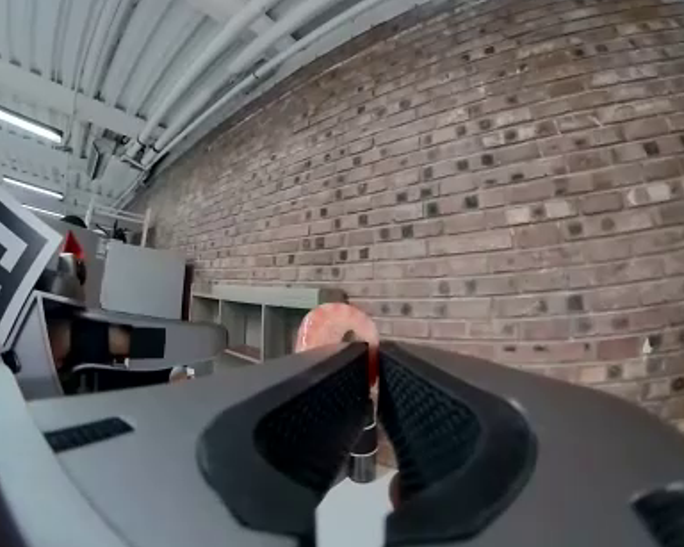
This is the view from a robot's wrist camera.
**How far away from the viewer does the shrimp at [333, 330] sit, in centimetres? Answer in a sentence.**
Along the camera's viewing axis, the shrimp at [333, 330] is 12.6 cm out.

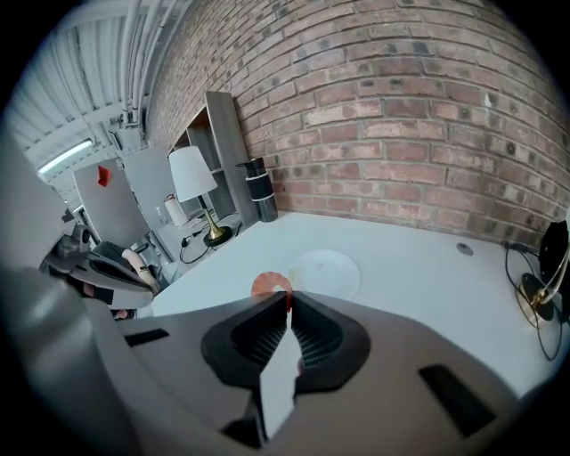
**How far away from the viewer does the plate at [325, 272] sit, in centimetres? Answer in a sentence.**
Along the camera's viewing axis, the plate at [325, 272] is 27.7 cm out.

